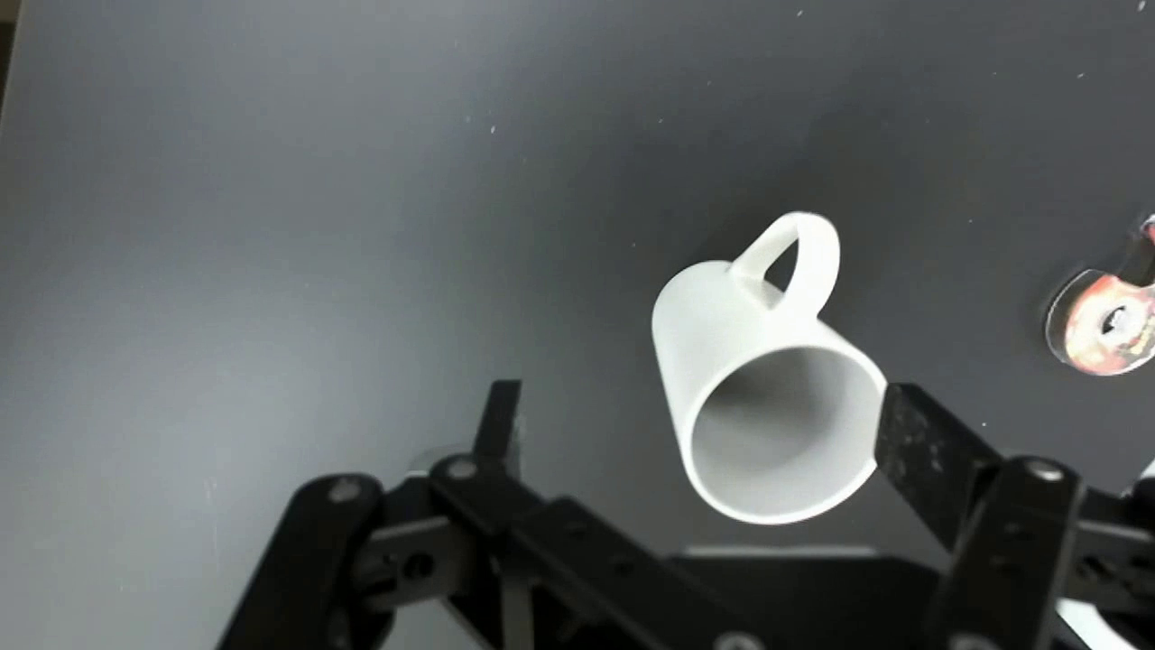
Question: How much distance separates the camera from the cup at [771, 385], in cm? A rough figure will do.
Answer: 35 centimeters

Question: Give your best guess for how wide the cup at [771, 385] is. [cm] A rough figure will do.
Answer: 8 centimeters

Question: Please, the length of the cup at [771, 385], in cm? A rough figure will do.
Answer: 13 centimeters

